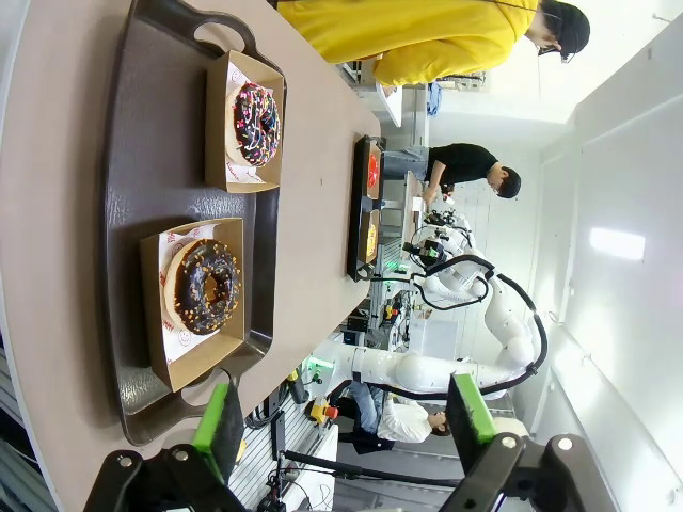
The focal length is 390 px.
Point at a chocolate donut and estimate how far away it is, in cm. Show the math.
Location: (200, 309)
Endpoints: (192, 332), (213, 240)
Apparent span = sqrt((213 - 192)^2 + (332 - 240)^2) = 94 px
True span: about 8.8 cm
Distance = focal length * true span / apparent span = 390 * 8.8 / 94 = 36.5 cm
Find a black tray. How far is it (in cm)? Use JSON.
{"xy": [155, 191], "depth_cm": 31.1}
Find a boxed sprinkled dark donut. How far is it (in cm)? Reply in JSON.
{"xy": [245, 90], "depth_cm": 37.7}
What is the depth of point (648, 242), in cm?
221.2
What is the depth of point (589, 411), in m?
2.75
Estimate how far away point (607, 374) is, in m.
2.58
